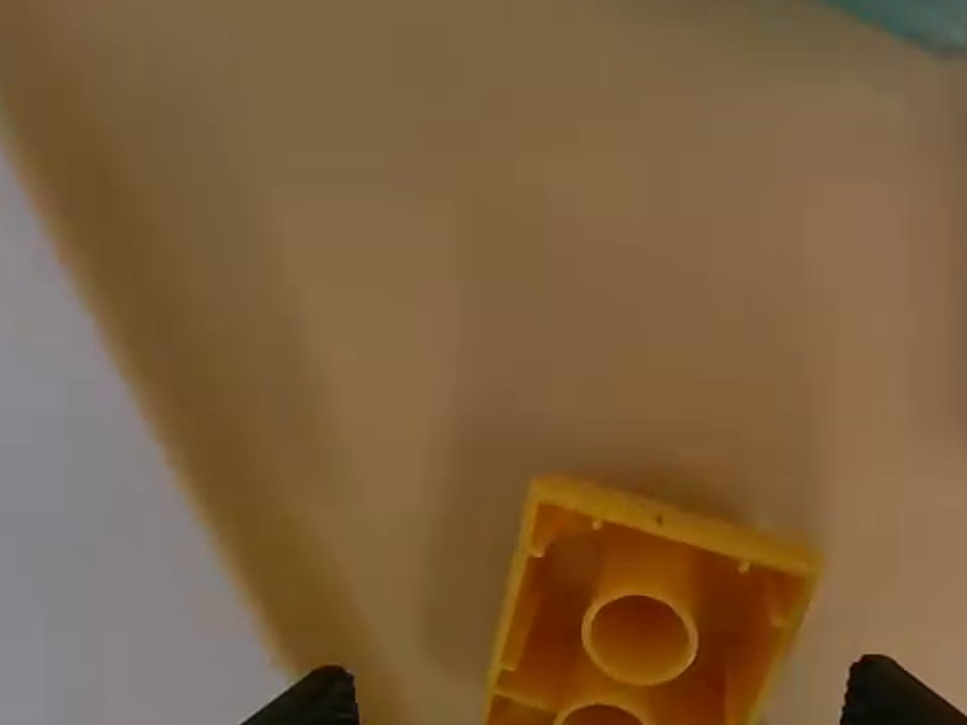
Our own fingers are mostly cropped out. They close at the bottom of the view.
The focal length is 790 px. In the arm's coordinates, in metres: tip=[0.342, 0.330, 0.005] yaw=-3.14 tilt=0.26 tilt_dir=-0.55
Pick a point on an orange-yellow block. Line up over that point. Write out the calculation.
Orange-yellow block: pixel (634, 689)
Where the gripper would land: (602, 705)
Error right in the image: about 0.003 m
Error up in the image: about 0.001 m
Image right, in the arm's axes = (cos(yaw), sin(yaw)) = (cos(-3.14), sin(-3.14)) = (-1.000, -0.002)
Image up, in the arm's axes = (-sin(yaw), cos(yaw)) = (0.002, -1.000)
Move = error right * image right + error up * image up = 0.003 * (-1.000, -0.002) + 0.001 * (0.002, -1.000) = (-0.003, -0.001) m
Target = tip + move = (0.342, 0.330) + (-0.003, -0.001) = (0.339, 0.329) m
Length of the move = sqrt((-0.003)^2 + (-0.001)^2) = 0.003 m
Already lined up (within 0.02 m)? 0.003 < 0.02, so yes
